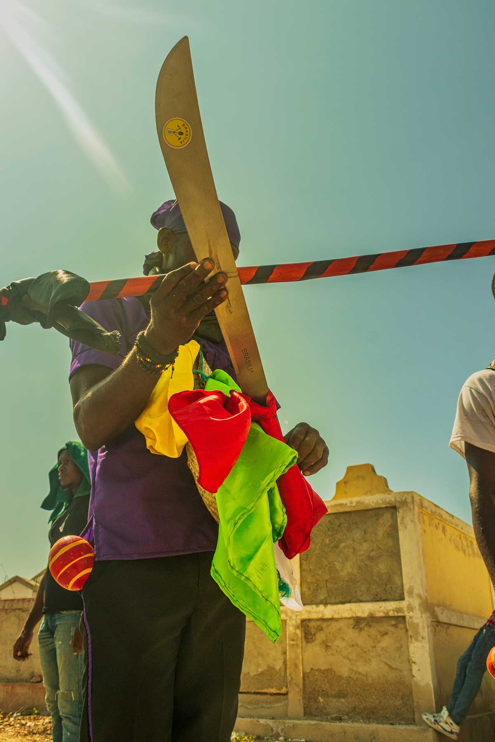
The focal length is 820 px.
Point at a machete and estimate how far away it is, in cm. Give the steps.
Position in the image: (203, 208)
Edges: (167, 57), (256, 398)
Apparent size = sqrt((256 - 167)**2 + (398 - 57)**2) = 352 px
Actual size ~ 51.2 cm
Depth = focal length * actual size / apparent size = 820 * 51.2 / 352 = 119.3 cm
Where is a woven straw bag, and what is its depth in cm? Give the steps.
Position in the image: (188, 447)
Edges: (197, 354), (217, 522)
Apparent size = sqrt((217 - 197)**2 + (522 - 354)**2) = 169 px
Actual size ~ 26.8 cm
Depth = focal length * actual size / apparent size = 820 * 26.8 / 169 = 130.0 cm
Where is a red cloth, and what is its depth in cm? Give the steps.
Position in the image: (225, 448)
Edges: (186, 392), (312, 528)
Apparent size = sqrt((312 - 186)**2 + (528 - 392)**2) = 185 px
Actual size ~ 27.3 cm
Depth = focal length * actual size / apparent size = 820 * 27.3 / 185 = 121.0 cm
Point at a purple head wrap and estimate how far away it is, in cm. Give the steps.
Position in the image: (179, 226)
Edges: (145, 256), (234, 217)
Apparent size = sqrt((234 - 145)**2 + (256 - 217)**2) = 97 px
Actual size ~ 19.4 cm
Depth = focal length * actual size / apparent size = 820 * 19.4 / 97 = 164.0 cm
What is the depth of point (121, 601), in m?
1.25
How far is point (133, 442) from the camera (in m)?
1.36
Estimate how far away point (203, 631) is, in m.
1.30
